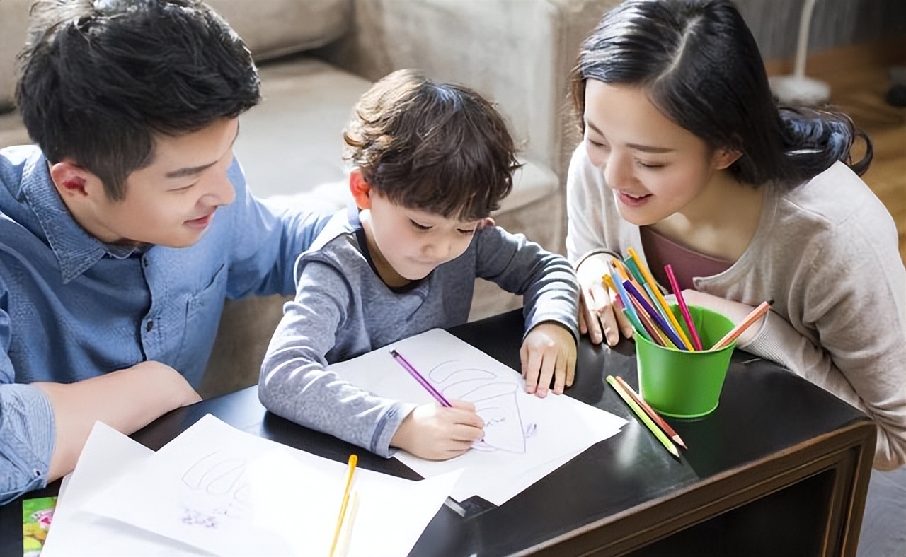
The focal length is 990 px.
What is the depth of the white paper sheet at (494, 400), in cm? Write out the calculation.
Opposite edges: (330, 366), (626, 424)
True span parallel to the image plane ≈ 29.5 cm
Span in the image = √((626 - 330)² + (424 - 366)²) = 302 px
Distance = focal length · true span / span in the image = 990 · 29.5 / 302 = 96.7 cm
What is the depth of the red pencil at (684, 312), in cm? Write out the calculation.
Opposite edges: (667, 264), (699, 350)
True span parallel to the image plane ≈ 9.2 cm
Span in the image = √((699 - 667)² + (350 - 264)²) = 92 px
Distance = focal length · true span / span in the image = 990 · 9.2 / 92 = 99.0 cm
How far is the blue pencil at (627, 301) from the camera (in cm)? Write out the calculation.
Opposite edges: (612, 267), (646, 338)
True span parallel to the image plane ≈ 7.9 cm
Span in the image = √((646 - 612)² + (338 - 267)²) = 79 px
Distance = focal length · true span / span in the image = 990 · 7.9 / 79 = 99.0 cm
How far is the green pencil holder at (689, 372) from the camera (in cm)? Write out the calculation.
Opposite edges: (689, 305), (689, 420)
True span parallel to the image plane ≈ 10.9 cm
Span in the image = 420 - 305 = 115 px
Distance = focal length · true span / span in the image = 990 · 10.9 / 115 = 93.8 cm
